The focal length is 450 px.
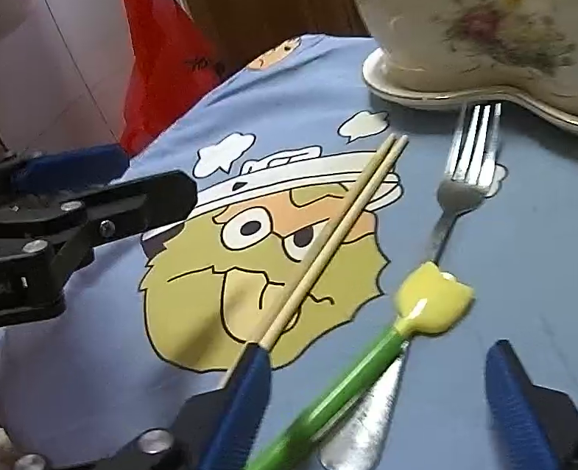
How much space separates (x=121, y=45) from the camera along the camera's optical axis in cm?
90.9

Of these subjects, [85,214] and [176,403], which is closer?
[85,214]

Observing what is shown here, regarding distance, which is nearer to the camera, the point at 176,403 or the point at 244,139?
the point at 176,403

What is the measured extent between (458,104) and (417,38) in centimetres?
4.1

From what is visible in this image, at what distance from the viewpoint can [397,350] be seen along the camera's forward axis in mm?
150

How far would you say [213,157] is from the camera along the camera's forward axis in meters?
0.285

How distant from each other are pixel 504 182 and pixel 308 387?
128mm

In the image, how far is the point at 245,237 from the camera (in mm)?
222

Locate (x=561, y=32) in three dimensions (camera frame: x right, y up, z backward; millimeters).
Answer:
(109, 86, -149)

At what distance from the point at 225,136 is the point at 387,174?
0.125 m

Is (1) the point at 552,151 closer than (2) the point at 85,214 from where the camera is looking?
No

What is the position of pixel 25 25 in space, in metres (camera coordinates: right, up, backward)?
(-0.535, 0.398, -0.708)

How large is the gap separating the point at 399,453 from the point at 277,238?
0.116m

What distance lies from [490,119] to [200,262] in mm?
163

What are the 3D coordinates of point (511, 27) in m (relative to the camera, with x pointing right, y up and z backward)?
(0.096, 0.095, -0.170)

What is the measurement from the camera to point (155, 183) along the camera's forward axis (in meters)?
0.153

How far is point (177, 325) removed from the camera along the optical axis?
0.196m

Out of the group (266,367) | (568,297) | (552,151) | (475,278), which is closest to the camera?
(266,367)

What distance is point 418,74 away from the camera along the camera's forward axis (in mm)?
221

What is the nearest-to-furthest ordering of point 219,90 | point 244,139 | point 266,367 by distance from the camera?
point 266,367
point 244,139
point 219,90

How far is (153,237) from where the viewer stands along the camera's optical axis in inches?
9.70

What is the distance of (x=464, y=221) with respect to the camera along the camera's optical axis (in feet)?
0.601

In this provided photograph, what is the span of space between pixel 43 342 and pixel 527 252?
242mm
